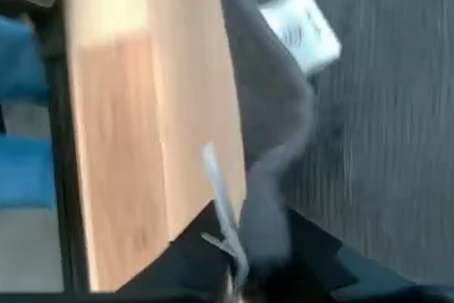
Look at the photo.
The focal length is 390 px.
fingers -> the white care label at pixel (301, 30): lateral, vertical, depth? Answer: 21 millimetres right, 47 millimetres up, 42 millimetres forward
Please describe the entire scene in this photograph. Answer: A piece of dark grey fabric extends up from the dark gripper at the bottom of the image, with a thin, pale strip beside it. A light wooden surface lies to the left and a dark, ribbed surface to the right, with a white item bearing dark markings near the top. Bright blue areas are visible at the far left edge, and the image is somewhat blurred.
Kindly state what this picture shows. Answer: The picture shows a blurred, close view of dark grey fabric at a dark gripper, between a light wooden surface and a dark ribbed surface.
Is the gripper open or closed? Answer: Apparently closed on grey fabric
